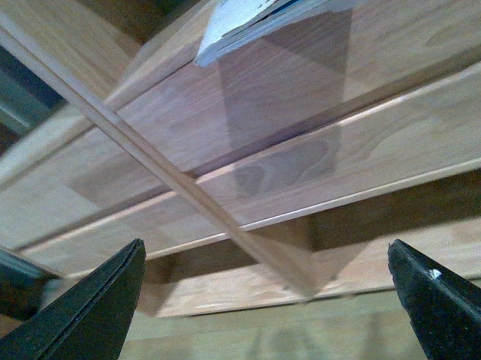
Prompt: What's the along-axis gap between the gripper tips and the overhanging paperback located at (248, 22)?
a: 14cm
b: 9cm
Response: a: 14cm

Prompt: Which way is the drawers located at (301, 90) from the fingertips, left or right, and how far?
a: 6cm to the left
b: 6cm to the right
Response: b: 6cm to the right

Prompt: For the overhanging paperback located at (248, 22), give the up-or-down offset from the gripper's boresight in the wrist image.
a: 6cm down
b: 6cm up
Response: b: 6cm up

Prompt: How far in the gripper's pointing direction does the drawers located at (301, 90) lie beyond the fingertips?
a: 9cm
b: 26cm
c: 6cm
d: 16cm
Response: b: 26cm

